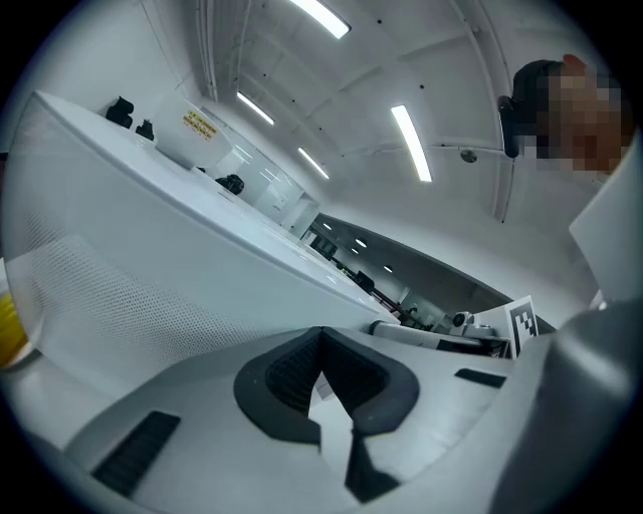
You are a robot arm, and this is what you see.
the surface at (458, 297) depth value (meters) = 3.01
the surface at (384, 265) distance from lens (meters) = 4.47
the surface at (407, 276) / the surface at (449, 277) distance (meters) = 1.16
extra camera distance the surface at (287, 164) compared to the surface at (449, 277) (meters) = 1.36
